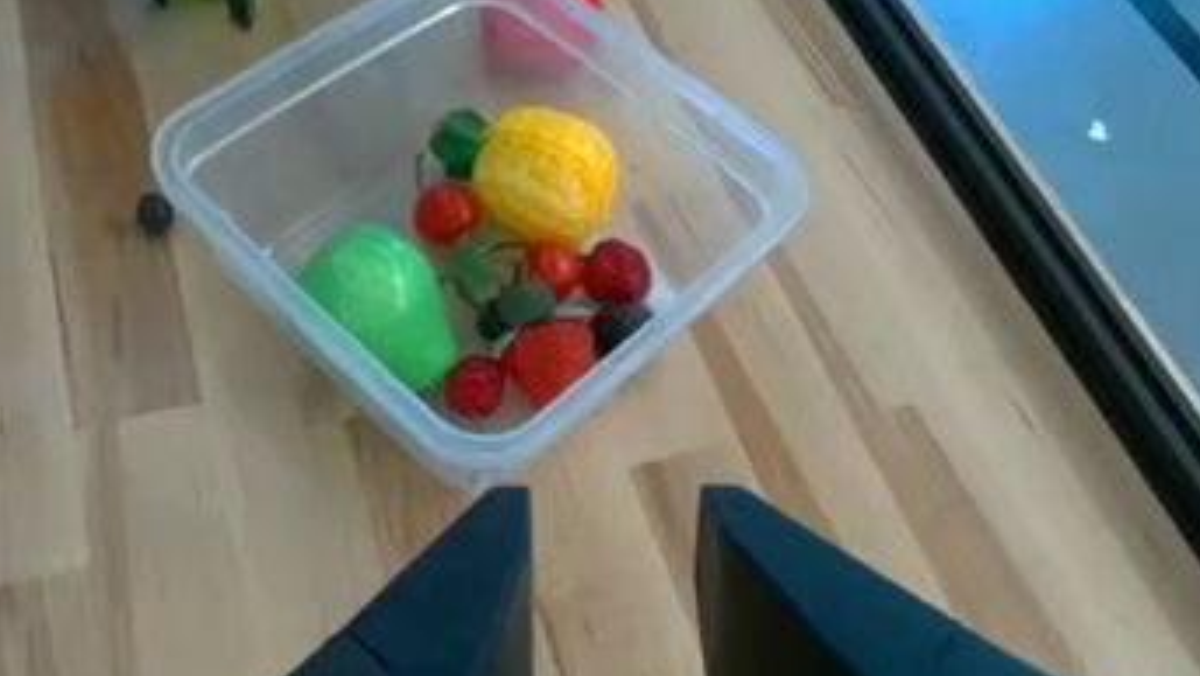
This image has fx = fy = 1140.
will need to grip the yellow fruit located at 544,176, how wide is it
Report lengths in mm. A rough figure will do. Use a full sentence. Answer: Measured across, the yellow fruit located at 544,176 comes to 52 mm.
Give the depth of the small red round fruit located at 481,376 relative to the camera. Report lengths in mm. A rough figure will do. Use a full sentence. Answer: The z-distance from the camera to the small red round fruit located at 481,376 is 387 mm.
